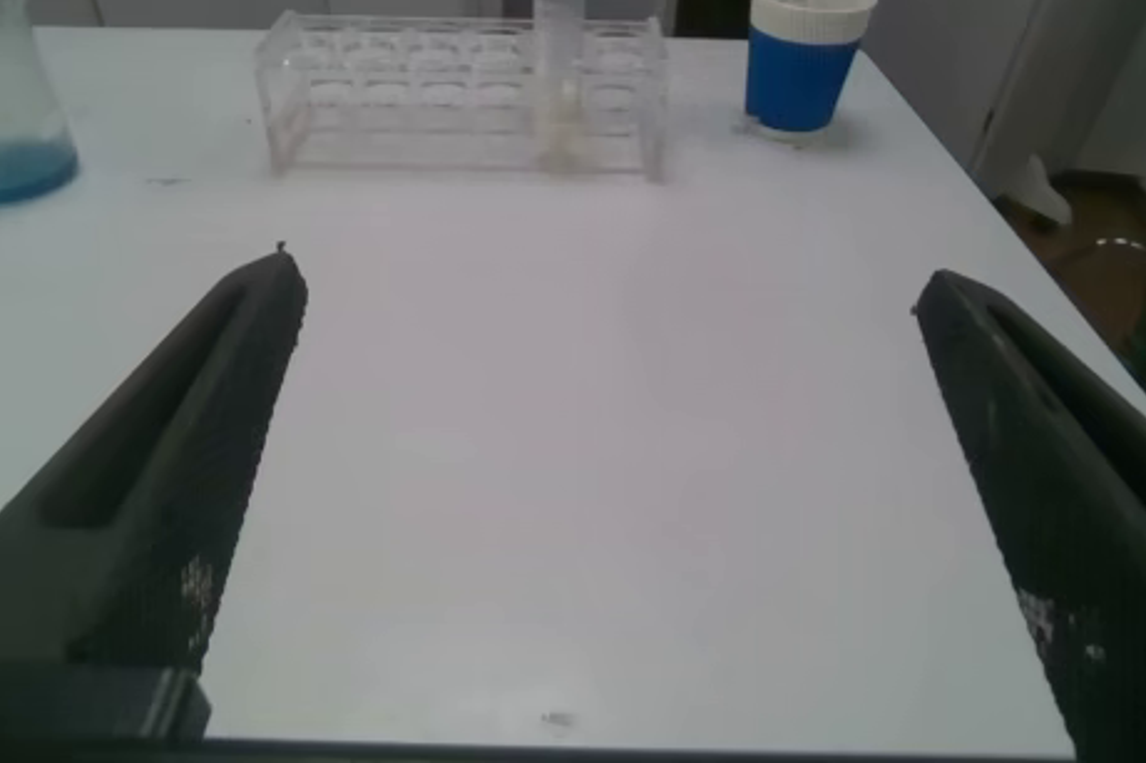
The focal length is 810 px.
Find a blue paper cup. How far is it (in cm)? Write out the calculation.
Location: (811, 13)
Opposite edges: (748, 53), (850, 59)
Span in the image = √((850 - 748)² + (59 - 53)²) = 102 px
Physical span ≈ 6.3 cm
Distance from the camera = focal length · physical span / span in the image = 810 · 6.3 / 102 = 50.0 cm
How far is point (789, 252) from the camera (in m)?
0.438
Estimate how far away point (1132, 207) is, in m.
1.792
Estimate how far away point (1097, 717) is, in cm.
7.9
